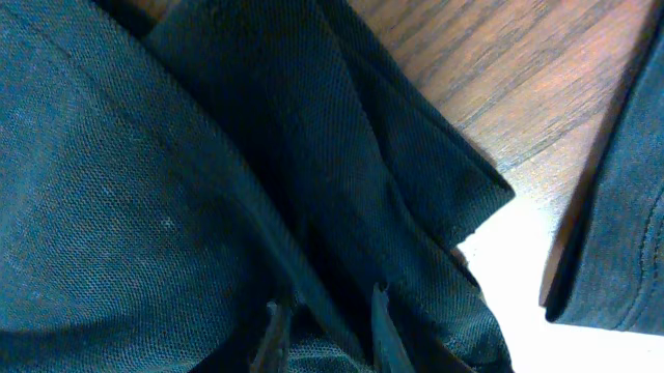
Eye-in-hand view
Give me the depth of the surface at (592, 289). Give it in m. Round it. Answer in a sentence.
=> That's 0.09m.
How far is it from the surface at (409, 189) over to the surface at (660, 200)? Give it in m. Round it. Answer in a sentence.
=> I'd say 0.06m.
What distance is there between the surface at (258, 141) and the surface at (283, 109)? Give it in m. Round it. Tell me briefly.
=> Roughly 0.01m.
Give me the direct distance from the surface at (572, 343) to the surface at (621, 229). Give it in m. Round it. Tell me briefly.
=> 0.04m
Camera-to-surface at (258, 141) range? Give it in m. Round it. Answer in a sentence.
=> The camera is 0.09m from the surface at (258, 141).
